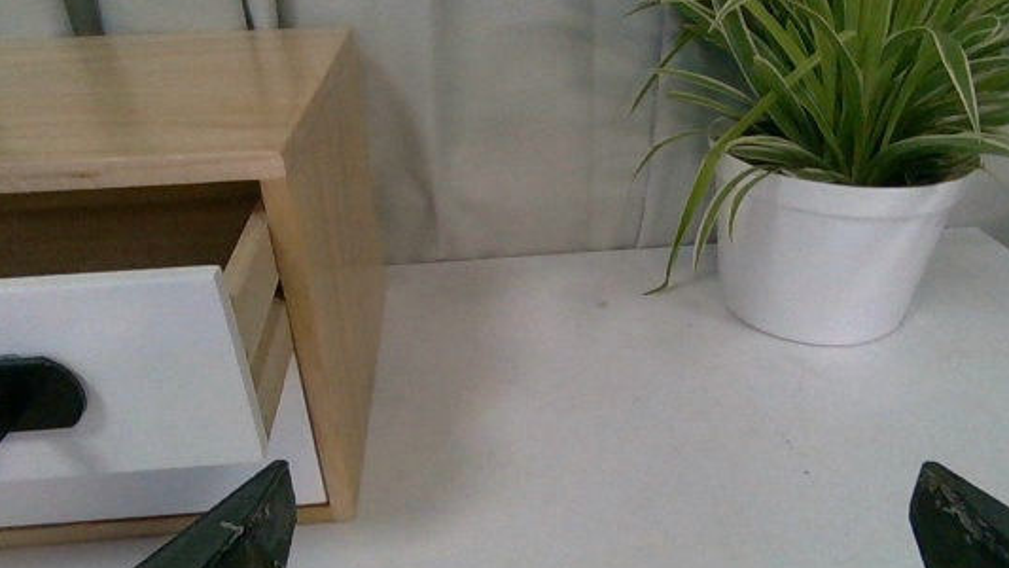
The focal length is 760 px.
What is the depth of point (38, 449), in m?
0.258
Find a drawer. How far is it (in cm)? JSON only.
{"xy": [178, 349], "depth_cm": 24.6}
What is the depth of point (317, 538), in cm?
40.1
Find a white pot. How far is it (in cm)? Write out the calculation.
Position in the image: (822, 260)
Endpoints: (718, 258), (926, 263)
Apparent span = √((926 - 718)² + (263 - 258)²) = 208 px
Physical span ≈ 14.3 cm
Distance = focal length · physical span / apparent span = 760 · 14.3 / 208 = 52.2 cm
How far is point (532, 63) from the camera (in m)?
0.581
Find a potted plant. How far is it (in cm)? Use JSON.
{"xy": [911, 10], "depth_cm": 43.7}
